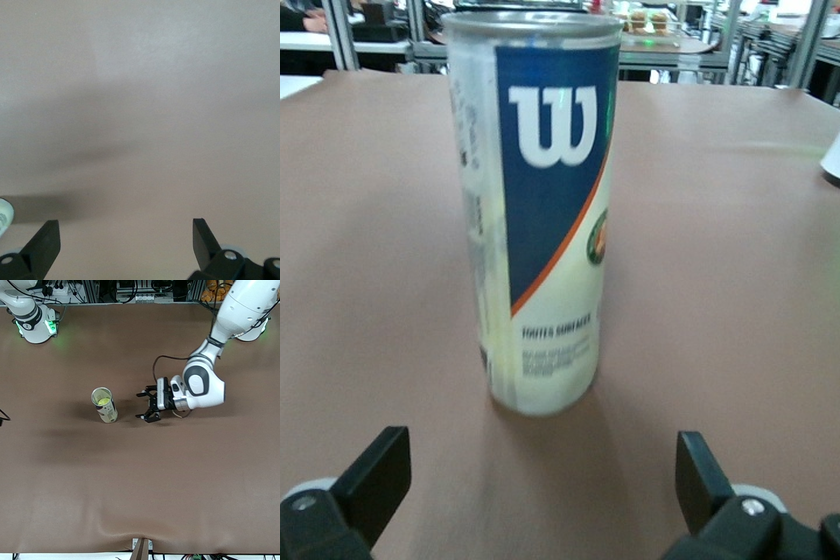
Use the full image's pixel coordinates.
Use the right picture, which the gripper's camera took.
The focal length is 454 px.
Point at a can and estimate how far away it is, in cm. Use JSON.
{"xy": [538, 210], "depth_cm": 19.5}
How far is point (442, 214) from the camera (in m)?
0.500
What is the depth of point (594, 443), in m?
0.263
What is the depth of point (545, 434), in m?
0.267
